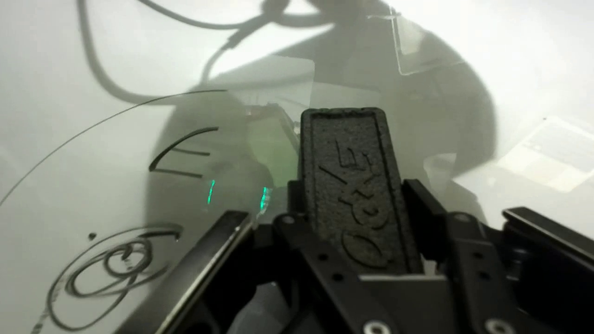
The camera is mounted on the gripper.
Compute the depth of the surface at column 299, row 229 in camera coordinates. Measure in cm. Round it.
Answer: 11 centimeters
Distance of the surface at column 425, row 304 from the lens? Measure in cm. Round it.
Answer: 9 centimeters
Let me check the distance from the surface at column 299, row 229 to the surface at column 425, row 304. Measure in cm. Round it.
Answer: 4 centimeters
